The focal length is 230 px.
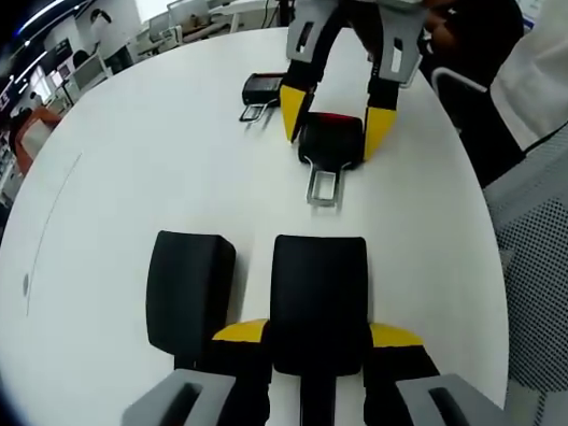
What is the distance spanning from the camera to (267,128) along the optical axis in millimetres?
213

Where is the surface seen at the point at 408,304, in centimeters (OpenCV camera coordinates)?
(7.8, 5.9, 12.0)

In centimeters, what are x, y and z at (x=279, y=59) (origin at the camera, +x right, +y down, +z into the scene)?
(-1.5, -24.7, 30.7)

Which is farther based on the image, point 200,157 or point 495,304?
point 200,157

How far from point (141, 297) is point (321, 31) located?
0.24 meters

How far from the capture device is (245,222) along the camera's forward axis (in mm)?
163

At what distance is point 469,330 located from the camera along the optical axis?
0.333 feet

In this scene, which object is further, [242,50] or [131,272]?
[242,50]

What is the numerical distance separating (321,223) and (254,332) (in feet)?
0.29

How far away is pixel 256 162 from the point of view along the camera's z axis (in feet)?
0.63

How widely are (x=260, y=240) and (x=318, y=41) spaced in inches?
6.07

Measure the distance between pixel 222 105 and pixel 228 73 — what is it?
101 mm

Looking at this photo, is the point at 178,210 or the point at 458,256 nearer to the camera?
the point at 458,256

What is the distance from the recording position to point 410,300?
4.79 inches

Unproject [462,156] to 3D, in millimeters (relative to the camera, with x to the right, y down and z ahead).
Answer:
(182, -60, 177)

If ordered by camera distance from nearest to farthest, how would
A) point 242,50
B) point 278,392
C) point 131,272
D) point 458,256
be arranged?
point 278,392 → point 458,256 → point 131,272 → point 242,50

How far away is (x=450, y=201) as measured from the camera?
0.15 metres

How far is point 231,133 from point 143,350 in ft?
0.68

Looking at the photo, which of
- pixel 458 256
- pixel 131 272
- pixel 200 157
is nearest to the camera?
pixel 458 256

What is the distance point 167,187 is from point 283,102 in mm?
126

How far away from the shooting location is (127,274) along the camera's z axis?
0.495 feet

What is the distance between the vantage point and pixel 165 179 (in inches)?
7.71

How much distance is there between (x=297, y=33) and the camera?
13.3 centimetres
